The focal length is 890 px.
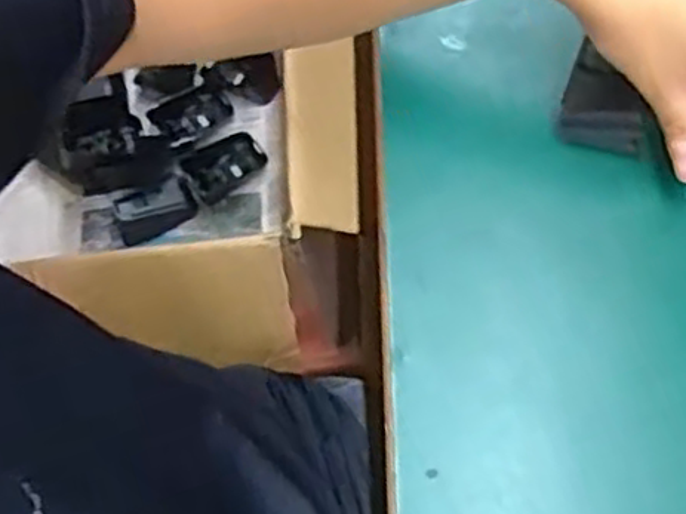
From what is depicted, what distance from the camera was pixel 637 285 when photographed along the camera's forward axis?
16.44 inches

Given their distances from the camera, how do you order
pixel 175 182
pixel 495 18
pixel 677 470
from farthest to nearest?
pixel 175 182
pixel 495 18
pixel 677 470

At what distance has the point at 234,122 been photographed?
819mm

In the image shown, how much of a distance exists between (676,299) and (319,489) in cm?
20.8

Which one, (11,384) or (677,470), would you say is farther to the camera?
(677,470)

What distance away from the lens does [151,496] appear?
362 millimetres

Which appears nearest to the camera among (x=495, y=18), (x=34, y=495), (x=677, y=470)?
(x=34, y=495)

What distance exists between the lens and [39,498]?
30.5cm

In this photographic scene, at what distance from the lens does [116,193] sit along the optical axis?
0.79 m

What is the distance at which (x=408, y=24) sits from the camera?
0.47 metres

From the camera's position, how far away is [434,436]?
1.335 ft

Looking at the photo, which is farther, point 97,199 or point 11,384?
point 97,199

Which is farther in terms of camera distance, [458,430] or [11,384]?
[458,430]

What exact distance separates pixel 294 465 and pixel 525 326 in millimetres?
141

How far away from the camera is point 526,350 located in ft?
1.35

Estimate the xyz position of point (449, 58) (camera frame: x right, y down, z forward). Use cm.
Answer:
(5.6, -10.5, 46.2)

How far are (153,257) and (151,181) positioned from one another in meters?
0.23

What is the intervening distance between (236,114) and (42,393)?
530mm

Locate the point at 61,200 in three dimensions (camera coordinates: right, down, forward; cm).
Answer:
(-23.9, -5.0, 81.8)

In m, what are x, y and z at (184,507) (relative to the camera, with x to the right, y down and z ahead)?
(-0.062, 0.100, 0.380)

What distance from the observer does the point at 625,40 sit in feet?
1.16

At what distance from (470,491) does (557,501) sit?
0.128 ft

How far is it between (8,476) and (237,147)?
0.54 metres
